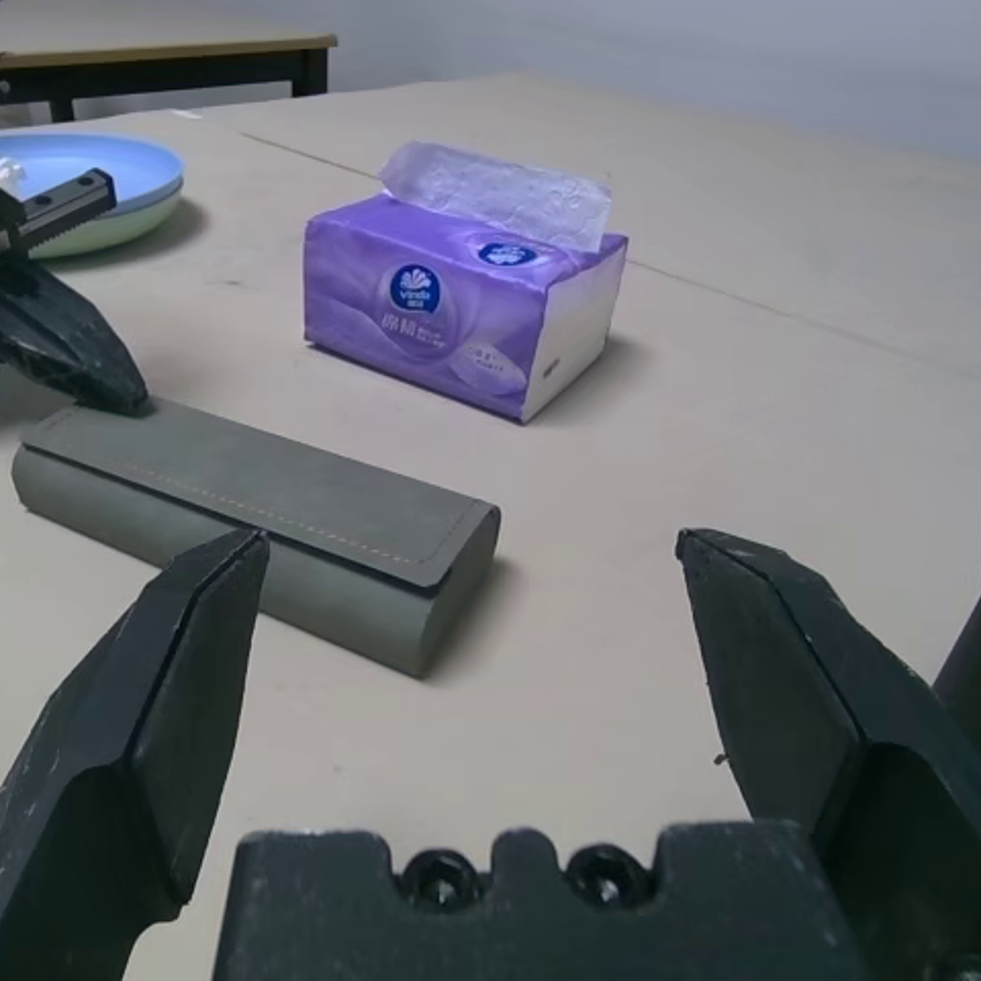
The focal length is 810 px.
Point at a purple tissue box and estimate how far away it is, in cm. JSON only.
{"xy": [464, 301], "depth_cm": 32.7}
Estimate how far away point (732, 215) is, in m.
0.63
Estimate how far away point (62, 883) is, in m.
0.07
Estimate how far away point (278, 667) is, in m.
0.22
